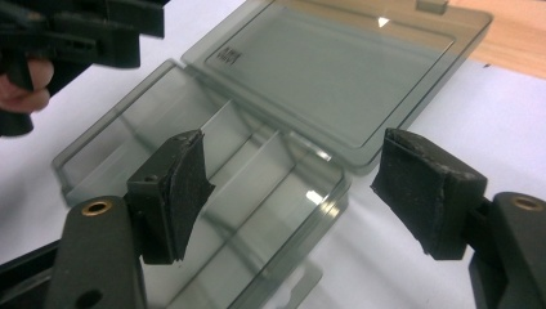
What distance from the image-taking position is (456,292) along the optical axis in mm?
133

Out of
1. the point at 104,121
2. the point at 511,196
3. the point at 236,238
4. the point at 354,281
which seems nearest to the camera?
the point at 511,196

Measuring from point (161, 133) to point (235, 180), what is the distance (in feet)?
0.32

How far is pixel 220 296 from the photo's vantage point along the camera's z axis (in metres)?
0.17

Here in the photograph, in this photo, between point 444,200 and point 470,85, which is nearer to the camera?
point 444,200

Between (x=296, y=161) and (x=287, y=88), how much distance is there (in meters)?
0.08

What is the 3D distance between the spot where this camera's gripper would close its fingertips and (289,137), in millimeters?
60

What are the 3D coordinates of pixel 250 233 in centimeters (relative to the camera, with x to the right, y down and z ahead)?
(-1.4, 5.2, 18.2)

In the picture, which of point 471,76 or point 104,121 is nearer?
point 471,76

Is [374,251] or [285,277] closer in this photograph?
[285,277]

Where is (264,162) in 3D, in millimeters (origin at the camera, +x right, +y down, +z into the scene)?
(-5, 5, 171)

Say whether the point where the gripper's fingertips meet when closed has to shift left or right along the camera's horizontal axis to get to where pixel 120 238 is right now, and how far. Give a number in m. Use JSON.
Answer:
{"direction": "left", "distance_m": 0.041}

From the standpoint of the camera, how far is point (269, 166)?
0.18m

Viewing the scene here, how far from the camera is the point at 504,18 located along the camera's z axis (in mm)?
230

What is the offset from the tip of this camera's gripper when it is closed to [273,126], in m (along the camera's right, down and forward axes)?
(-0.008, -0.024, 0.062)

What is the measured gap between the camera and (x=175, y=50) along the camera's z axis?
0.33 meters

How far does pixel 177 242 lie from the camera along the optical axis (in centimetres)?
7.5

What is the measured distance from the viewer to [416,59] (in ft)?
0.69

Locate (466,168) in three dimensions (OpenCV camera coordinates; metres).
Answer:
(0.049, 0.004, 0.071)

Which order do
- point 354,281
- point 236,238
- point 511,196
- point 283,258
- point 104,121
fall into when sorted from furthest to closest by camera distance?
point 104,121
point 236,238
point 354,281
point 283,258
point 511,196

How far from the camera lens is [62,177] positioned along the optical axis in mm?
218

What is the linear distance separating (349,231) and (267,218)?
5.3cm

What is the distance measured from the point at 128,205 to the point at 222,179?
14.3cm

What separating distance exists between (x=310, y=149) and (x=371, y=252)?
7.5 centimetres

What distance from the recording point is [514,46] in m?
0.21

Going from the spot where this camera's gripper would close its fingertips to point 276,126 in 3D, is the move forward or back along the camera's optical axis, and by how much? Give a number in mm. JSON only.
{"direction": "forward", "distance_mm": 58}

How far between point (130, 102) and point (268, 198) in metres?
0.15
